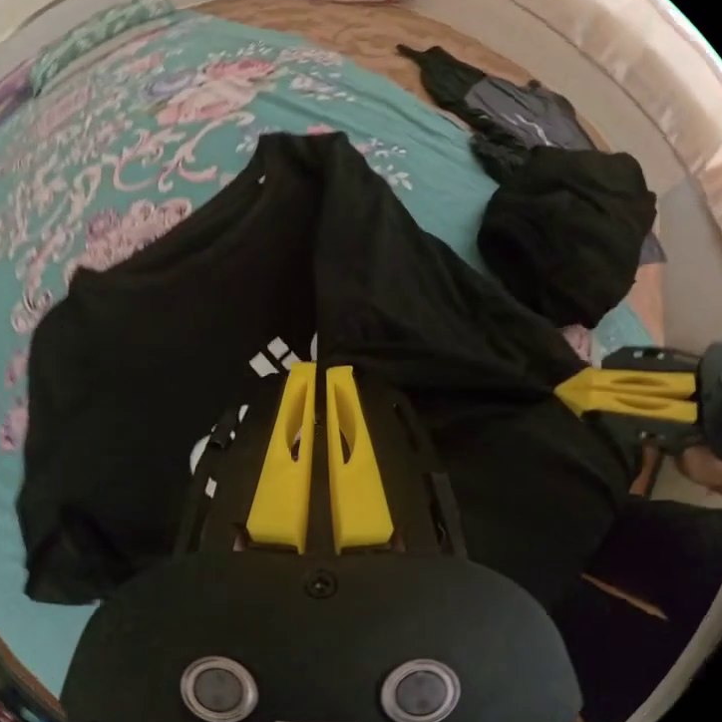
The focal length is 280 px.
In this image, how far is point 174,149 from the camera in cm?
24.5

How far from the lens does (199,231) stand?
22.2 cm

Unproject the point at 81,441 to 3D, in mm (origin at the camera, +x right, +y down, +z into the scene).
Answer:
(-238, 69, 157)

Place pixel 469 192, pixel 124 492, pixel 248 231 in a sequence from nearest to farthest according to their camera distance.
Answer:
1. pixel 124 492
2. pixel 248 231
3. pixel 469 192

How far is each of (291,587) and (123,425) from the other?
0.22m

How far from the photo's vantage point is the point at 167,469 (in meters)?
0.18

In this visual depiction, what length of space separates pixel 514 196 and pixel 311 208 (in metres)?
0.25

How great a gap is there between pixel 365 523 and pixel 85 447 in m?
0.26

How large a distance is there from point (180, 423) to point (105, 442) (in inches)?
3.00

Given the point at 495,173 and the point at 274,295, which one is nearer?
the point at 274,295

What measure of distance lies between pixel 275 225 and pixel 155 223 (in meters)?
0.14

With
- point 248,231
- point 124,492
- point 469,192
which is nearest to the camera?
point 124,492

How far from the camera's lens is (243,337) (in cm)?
21.1

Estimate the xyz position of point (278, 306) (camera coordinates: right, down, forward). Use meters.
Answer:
(-0.068, -0.046, 0.223)

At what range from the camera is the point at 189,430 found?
0.19m

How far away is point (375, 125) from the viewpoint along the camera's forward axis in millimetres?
323

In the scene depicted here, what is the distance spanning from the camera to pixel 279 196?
0.808 feet

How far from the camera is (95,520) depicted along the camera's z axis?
5.75 inches

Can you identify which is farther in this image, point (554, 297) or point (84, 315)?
point (554, 297)

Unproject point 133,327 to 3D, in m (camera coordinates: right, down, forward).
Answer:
(-0.191, -0.030, 0.187)

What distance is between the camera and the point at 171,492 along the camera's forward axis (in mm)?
173

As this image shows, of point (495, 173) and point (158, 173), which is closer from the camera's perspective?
point (158, 173)

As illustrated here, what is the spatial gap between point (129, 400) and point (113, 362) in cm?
3.7
